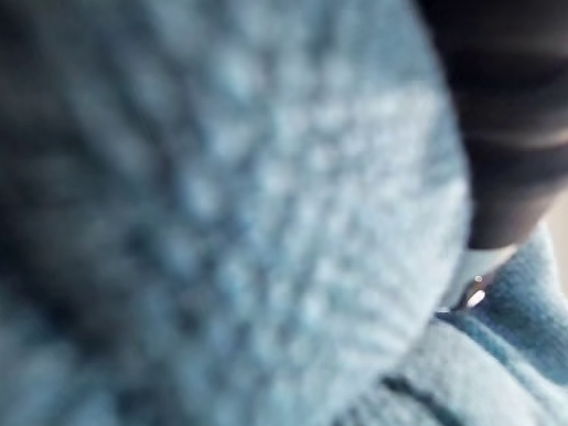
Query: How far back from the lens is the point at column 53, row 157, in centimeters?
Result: The depth is 6.9 centimeters.
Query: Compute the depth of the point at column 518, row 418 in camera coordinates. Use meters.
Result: Somewhere near 0.081 meters.
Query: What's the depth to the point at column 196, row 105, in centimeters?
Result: Around 7.6 centimeters.
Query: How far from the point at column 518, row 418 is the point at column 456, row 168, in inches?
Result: About 2.5 inches, straight-line.
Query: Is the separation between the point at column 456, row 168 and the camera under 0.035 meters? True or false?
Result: false
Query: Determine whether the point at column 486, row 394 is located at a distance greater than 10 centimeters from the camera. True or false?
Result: false
